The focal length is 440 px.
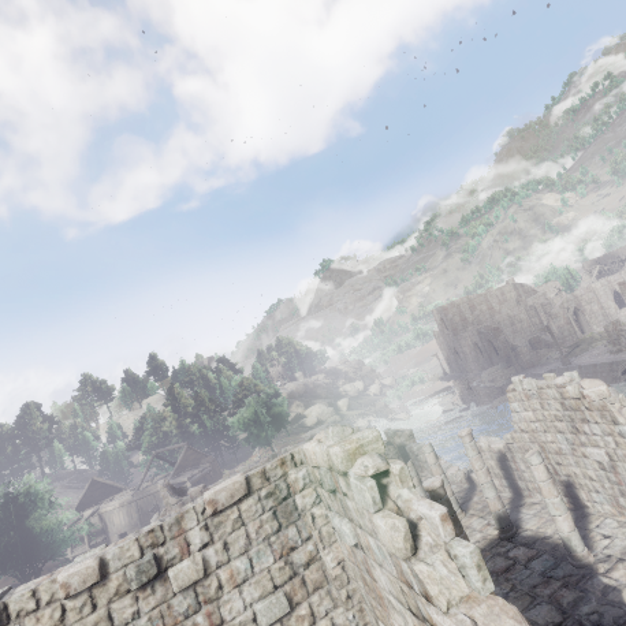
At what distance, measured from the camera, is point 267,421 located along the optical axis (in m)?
67.4

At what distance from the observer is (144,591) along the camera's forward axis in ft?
26.3

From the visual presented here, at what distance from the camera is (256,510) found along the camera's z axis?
8744 mm

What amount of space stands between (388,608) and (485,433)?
41286mm

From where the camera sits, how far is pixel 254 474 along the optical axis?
351 inches

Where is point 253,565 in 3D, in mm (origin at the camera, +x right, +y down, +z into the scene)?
(-1057, 4569, 8510)

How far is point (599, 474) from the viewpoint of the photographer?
14998 mm

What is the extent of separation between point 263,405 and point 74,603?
56.5 meters

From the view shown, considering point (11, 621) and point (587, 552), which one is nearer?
point (11, 621)

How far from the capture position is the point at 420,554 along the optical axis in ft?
17.7

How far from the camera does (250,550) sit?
28.1 feet

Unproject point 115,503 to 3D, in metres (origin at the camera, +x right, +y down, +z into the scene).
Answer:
(-21.25, 20.43, 50.48)

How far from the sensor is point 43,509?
38259 mm

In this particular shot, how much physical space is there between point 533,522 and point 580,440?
3.89 m

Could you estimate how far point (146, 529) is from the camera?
27.4 feet

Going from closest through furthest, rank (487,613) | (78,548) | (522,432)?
1. (487,613)
2. (522,432)
3. (78,548)

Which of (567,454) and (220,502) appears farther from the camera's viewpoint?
(567,454)

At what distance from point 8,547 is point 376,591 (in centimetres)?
4197

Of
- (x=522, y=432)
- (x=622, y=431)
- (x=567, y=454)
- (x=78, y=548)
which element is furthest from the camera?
(x=78, y=548)

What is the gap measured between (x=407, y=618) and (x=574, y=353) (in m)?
57.9

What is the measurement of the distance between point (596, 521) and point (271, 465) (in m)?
12.7

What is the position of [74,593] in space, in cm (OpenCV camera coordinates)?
(-384, 451, 770)
